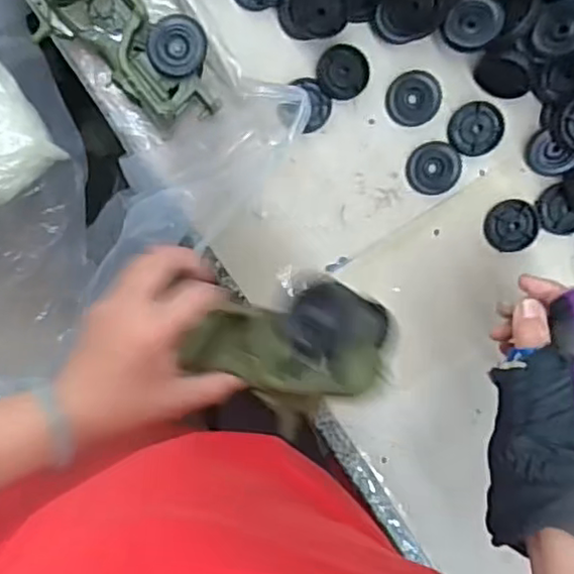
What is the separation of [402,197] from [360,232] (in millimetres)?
46

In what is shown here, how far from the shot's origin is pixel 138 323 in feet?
1.278

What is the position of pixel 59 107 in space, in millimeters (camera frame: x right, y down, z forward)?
(-308, -242, 809)

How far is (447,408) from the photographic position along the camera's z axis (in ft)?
2.060

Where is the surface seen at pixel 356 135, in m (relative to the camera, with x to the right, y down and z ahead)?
(0.054, -0.131, 0.578)

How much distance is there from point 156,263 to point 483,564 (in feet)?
1.571

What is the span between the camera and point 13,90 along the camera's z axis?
729 millimetres

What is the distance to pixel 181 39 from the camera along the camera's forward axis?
1.550ft

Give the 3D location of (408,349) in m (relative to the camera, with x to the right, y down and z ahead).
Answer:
(0.104, 0.058, 0.614)

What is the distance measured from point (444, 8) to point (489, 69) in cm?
7.9

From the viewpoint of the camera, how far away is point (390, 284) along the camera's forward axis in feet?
1.973

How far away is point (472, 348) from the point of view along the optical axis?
615mm

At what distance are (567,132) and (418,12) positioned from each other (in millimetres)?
158

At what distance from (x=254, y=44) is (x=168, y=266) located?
25.8 centimetres

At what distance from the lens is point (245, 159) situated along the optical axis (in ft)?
1.738

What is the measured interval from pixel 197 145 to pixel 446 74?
0.219m

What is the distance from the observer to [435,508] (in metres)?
0.636

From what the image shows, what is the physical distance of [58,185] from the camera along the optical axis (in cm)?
77.8

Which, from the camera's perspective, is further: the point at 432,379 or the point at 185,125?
the point at 432,379
